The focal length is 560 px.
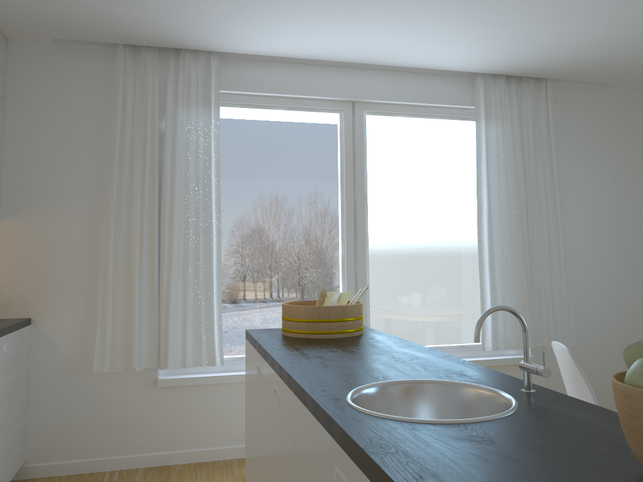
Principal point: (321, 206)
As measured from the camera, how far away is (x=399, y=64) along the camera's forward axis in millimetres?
4055

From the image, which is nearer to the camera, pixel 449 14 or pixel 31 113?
pixel 449 14

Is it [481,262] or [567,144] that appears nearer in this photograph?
[481,262]

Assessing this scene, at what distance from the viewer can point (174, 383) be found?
3.54m

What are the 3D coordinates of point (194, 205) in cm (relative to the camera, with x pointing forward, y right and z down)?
(365, -83, 0)

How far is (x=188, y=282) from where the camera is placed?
11.7 feet

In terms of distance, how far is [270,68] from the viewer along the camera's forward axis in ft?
13.0

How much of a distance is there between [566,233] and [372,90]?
1.93m

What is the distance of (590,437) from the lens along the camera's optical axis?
103 centimetres

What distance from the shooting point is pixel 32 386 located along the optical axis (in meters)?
3.39

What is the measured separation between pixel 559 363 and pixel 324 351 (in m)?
1.21

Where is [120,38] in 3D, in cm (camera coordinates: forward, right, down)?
(354, -128, -107)

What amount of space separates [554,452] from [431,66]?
3490mm

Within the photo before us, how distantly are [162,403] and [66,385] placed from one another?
0.59 metres

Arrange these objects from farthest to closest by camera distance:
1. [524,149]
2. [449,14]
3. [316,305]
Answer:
[524,149] > [449,14] > [316,305]

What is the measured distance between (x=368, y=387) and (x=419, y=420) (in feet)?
1.08

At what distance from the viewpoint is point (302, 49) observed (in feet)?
12.3

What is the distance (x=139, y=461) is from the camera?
348 centimetres

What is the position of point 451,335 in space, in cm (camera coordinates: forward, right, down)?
(419, 98, 98)

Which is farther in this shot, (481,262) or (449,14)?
(481,262)

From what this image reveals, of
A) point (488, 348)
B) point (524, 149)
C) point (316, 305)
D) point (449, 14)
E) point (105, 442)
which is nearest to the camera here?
point (316, 305)

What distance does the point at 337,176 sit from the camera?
4.09m

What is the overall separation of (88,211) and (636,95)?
14.6ft
